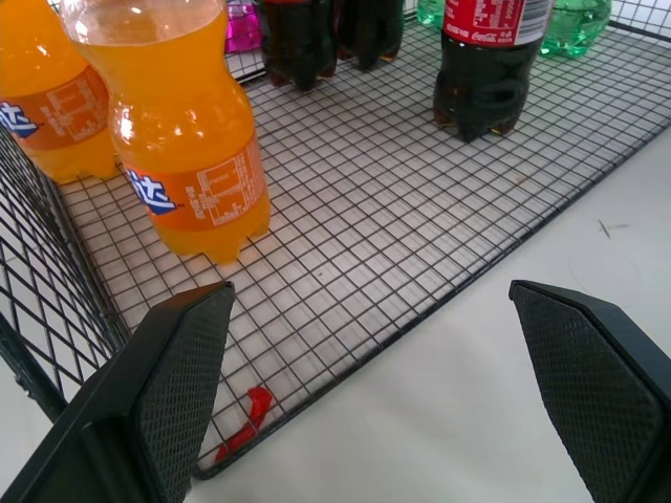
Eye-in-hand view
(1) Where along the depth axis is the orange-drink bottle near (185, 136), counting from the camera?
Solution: Close to 170 mm.
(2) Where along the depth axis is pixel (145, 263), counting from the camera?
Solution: Close to 232 mm.
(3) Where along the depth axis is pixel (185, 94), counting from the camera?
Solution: Close to 162 mm.
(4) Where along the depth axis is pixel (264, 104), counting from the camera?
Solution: Close to 335 mm.
